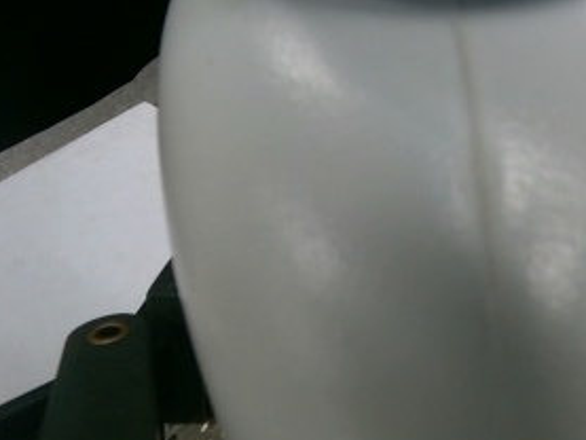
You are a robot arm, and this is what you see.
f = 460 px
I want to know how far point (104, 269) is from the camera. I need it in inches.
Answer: Looks like 12.9 in.
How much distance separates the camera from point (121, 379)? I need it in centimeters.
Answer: 6.5 cm, roughly.
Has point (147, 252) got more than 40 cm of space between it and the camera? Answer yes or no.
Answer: No.
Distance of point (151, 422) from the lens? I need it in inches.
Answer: Somewhere near 2.3 in.
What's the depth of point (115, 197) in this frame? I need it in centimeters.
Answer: Maybe 37.5 cm.
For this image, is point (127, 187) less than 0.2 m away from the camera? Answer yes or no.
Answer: No.
